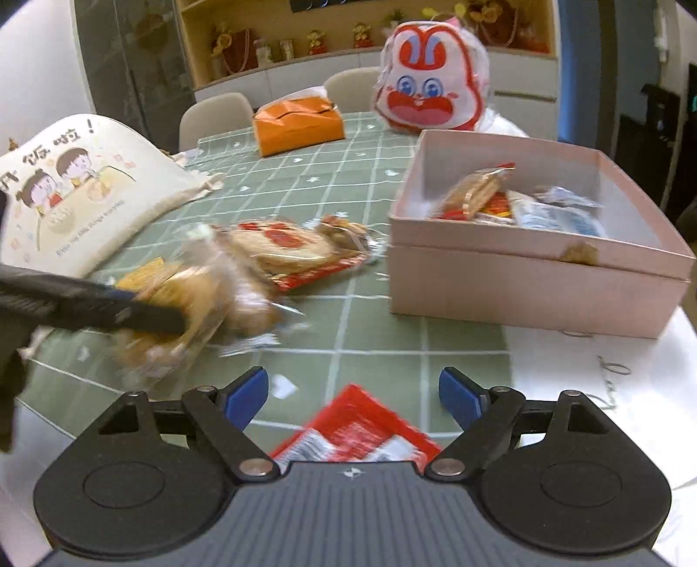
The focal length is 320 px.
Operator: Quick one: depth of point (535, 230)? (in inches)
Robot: 5.6 inches
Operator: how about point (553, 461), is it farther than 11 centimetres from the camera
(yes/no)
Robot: no
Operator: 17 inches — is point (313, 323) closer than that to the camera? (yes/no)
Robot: yes
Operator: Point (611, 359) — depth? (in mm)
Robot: 149 millimetres
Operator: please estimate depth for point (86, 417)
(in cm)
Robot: 16.2 centimetres
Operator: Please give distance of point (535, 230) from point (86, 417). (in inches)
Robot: 12.1 inches
